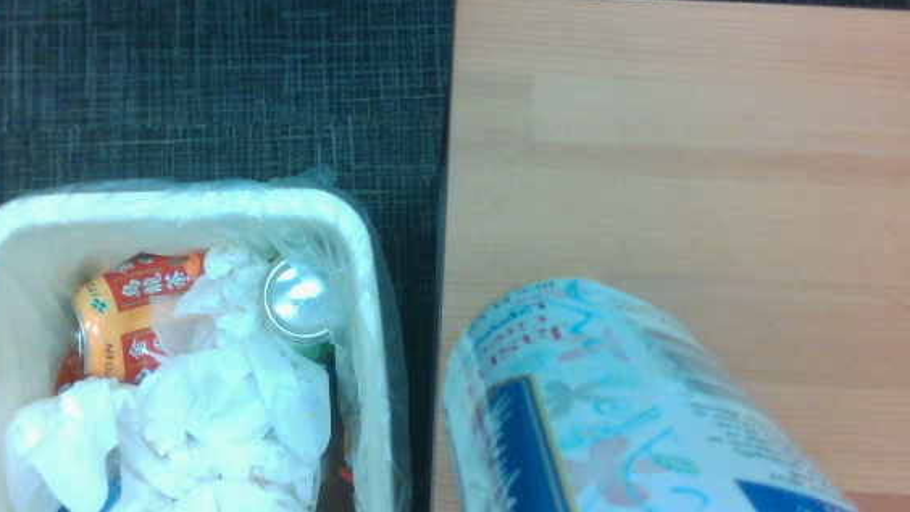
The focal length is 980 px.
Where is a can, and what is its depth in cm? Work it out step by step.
Pixel: (120, 346)
Opposite edges: (137, 254), (140, 378)
Apparent size = sqrt((140 - 137)^2 + (378 - 254)^2) = 124 px
Physical size: about 8.9 cm
Distance from the camera = focal length * physical size / apparent size = 980 * 8.9 / 124 = 70.3 cm
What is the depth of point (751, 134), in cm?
44.1
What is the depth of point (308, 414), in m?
0.674
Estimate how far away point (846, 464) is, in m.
0.418
